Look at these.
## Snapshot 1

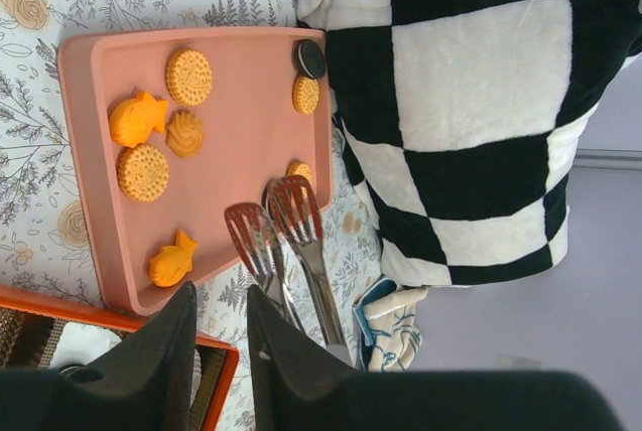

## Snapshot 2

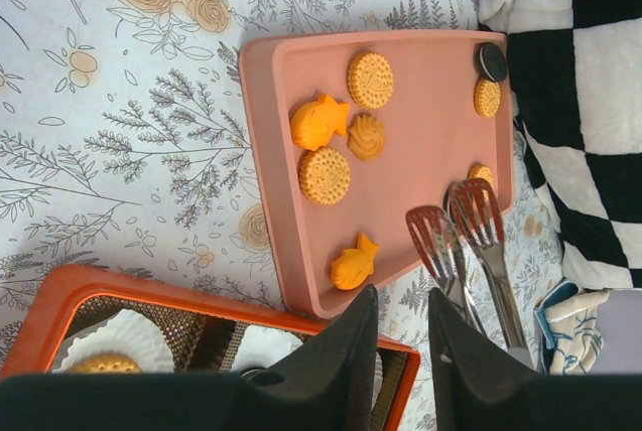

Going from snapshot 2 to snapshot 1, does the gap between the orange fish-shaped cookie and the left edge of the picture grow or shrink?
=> shrink
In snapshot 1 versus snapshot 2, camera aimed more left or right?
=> right
